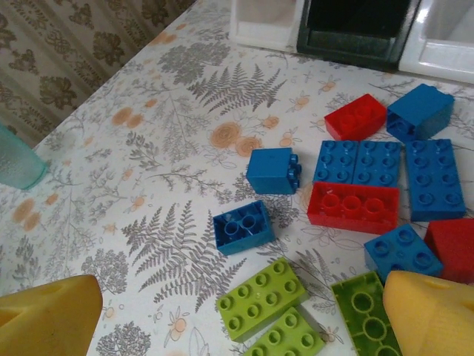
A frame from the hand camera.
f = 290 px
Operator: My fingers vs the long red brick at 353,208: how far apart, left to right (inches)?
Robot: 3.5 in right
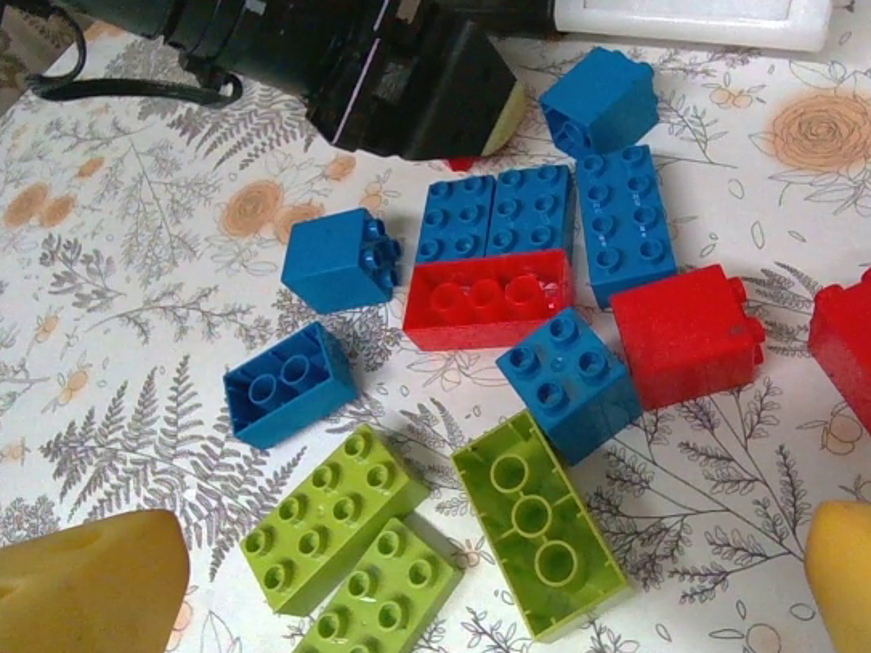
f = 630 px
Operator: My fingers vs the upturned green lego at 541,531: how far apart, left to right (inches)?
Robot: 0.6 in right
